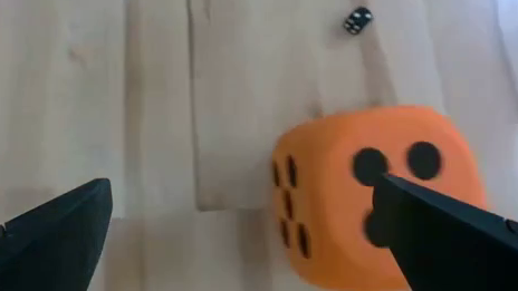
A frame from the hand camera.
The way the orange-red die located at (x=401, y=141) must go, vertically in the frame, to land at the small black die located at (x=358, y=19) is up.
the depth move for the small black die located at (x=358, y=19) to reach the orange-red die located at (x=401, y=141), relative to the camera, is closer
Looking at the orange-red die located at (x=401, y=141), you'd find the gripper off to the left in this shot.
The sideways direction that takes the gripper away from the small black die located at (x=358, y=19) is left.
